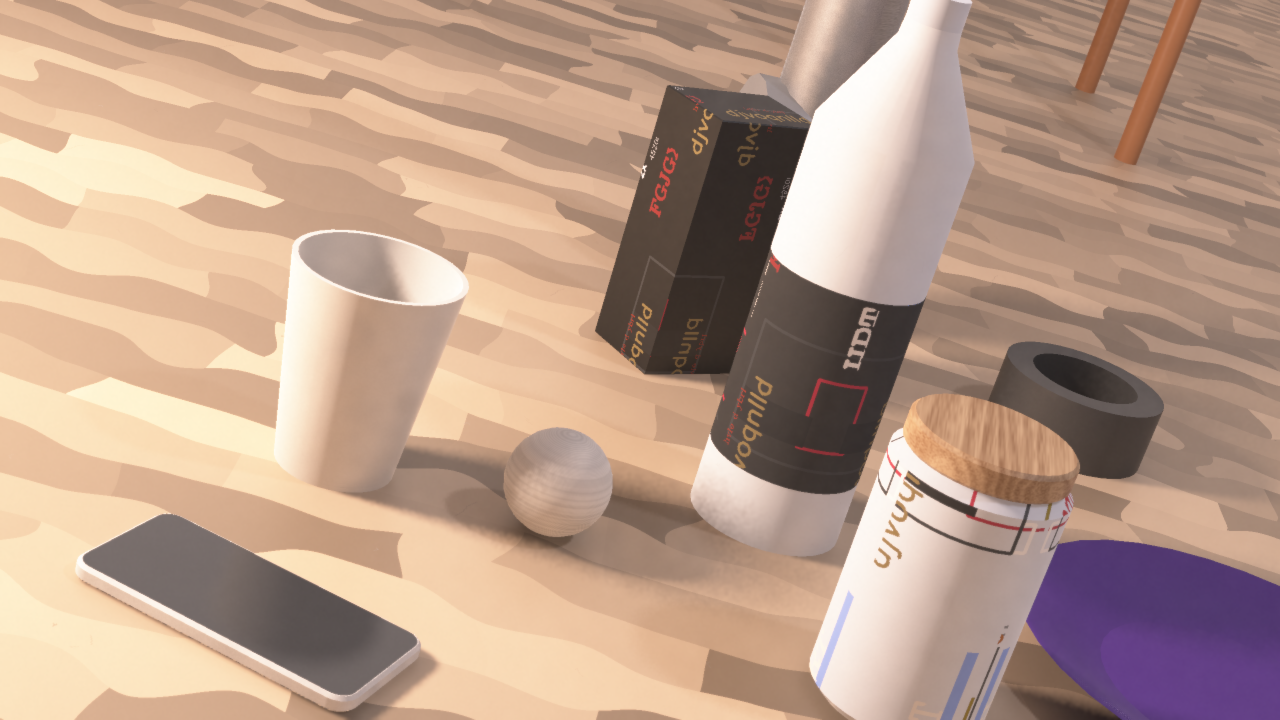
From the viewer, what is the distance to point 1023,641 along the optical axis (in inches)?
39.90

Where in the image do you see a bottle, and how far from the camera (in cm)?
(841, 292), 96.8 cm

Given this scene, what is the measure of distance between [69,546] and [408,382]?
0.605ft

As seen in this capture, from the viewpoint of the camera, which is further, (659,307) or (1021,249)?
(1021,249)

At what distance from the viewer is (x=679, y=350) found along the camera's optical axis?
1.214 m

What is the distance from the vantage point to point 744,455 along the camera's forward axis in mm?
1015

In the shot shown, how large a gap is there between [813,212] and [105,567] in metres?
0.395

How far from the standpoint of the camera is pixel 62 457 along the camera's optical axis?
2.975ft

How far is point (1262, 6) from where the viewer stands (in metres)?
4.145

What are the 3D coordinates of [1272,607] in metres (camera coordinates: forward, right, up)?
(1.104, 0.375, -0.147)

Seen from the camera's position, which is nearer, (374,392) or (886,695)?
(886,695)

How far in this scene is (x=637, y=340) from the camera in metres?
1.213

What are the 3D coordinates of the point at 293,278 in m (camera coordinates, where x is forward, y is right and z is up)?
(0.921, -0.171, 0.040)

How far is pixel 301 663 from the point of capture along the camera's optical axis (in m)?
0.790

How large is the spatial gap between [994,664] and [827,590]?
0.149 meters

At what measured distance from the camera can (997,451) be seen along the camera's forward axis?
2.762 feet

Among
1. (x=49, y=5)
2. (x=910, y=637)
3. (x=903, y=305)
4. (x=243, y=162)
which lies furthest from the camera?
(x=49, y=5)

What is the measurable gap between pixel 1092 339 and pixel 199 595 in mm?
934
